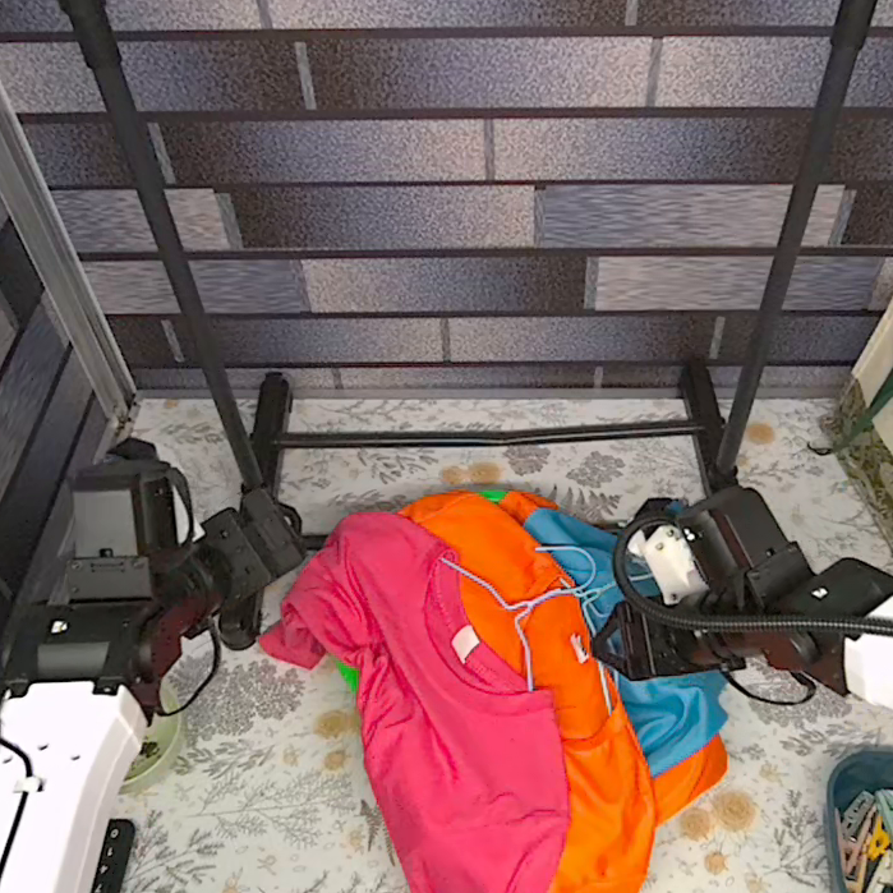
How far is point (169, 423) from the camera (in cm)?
121.3
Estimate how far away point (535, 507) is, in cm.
99.8
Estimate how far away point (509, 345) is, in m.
1.23
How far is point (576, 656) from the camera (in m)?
0.88
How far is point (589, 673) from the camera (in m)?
0.87
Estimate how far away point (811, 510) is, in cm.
111.8
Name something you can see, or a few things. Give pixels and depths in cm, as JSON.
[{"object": "black clothes rack", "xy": [709, 437], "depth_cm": 115.1}]
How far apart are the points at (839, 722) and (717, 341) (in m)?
0.52
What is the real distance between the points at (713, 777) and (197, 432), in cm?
76.8
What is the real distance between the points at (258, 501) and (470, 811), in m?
0.31
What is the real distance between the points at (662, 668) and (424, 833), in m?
0.24
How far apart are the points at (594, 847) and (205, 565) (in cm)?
38.5
